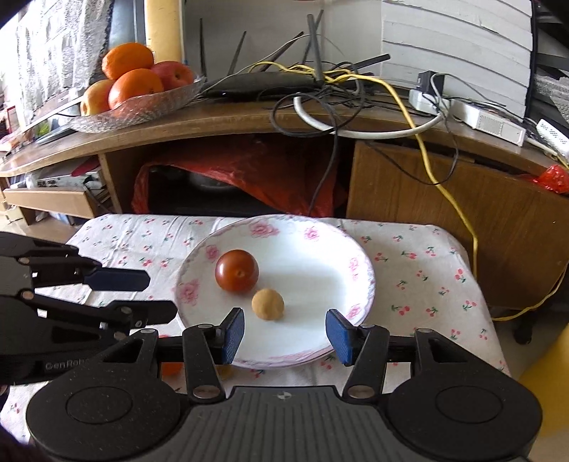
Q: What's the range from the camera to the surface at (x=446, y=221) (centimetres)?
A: ~30.3 cm.
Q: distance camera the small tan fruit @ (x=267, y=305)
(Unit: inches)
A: ~8.6 in.
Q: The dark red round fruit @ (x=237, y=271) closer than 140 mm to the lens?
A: No.
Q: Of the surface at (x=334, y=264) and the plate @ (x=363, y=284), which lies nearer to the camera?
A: The plate @ (x=363, y=284).
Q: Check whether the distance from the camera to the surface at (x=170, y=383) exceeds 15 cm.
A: Yes.
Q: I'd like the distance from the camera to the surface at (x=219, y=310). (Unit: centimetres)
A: ~23.5 cm.
